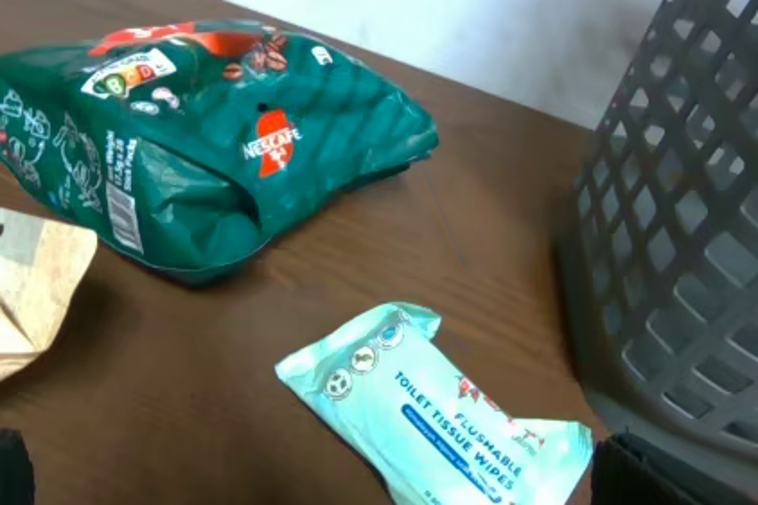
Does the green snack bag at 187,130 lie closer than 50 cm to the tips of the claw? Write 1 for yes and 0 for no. 1
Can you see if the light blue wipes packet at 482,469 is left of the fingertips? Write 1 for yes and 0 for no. 0
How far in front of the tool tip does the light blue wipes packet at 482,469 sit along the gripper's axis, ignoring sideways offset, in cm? 9.2 cm from the fingertips.
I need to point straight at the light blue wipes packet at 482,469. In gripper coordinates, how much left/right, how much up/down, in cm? Go 6.6 cm to the right and 9.7 cm down.
